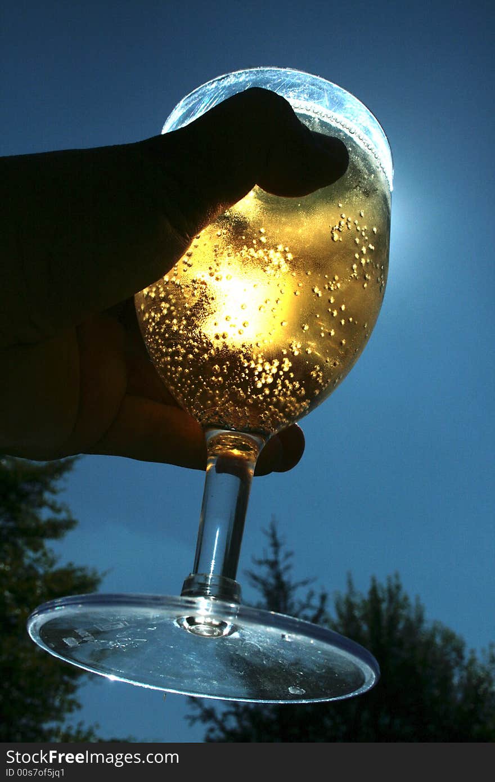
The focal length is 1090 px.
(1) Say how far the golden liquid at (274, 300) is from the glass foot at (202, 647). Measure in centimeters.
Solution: 7.4
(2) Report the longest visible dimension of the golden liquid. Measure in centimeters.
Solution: 6.6
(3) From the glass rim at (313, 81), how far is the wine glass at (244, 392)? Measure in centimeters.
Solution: 8.3
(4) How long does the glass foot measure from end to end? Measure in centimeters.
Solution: 7.3
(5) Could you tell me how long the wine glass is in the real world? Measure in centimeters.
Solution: 13.3
